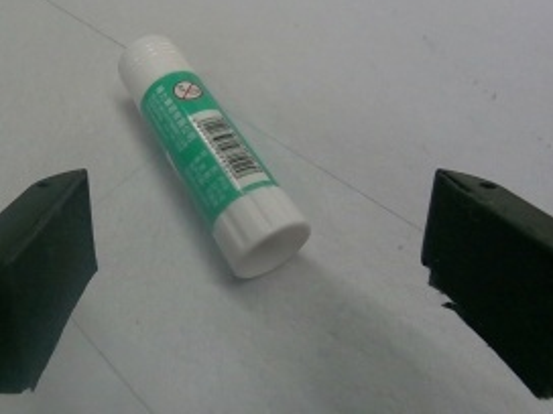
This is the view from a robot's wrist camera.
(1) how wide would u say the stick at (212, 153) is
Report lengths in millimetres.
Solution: Approx. 23 millimetres
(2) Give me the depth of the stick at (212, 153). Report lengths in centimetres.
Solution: Approx. 13.3 centimetres
